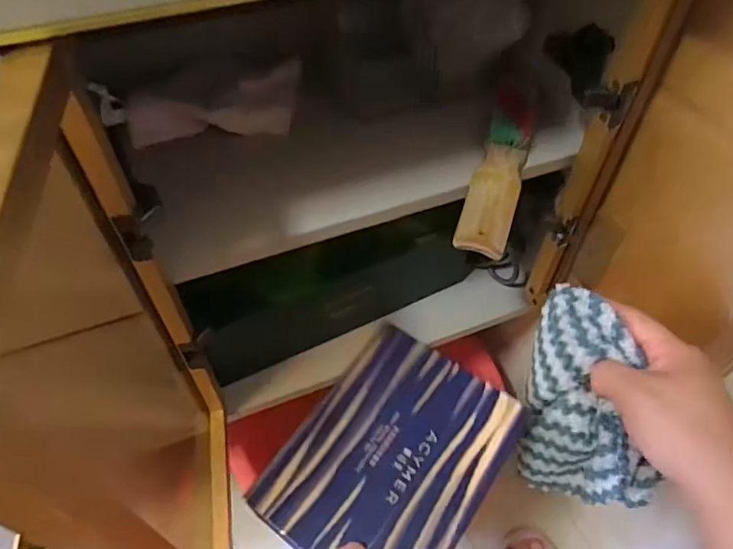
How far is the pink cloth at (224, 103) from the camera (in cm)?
47.8
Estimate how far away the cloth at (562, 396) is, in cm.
35.1
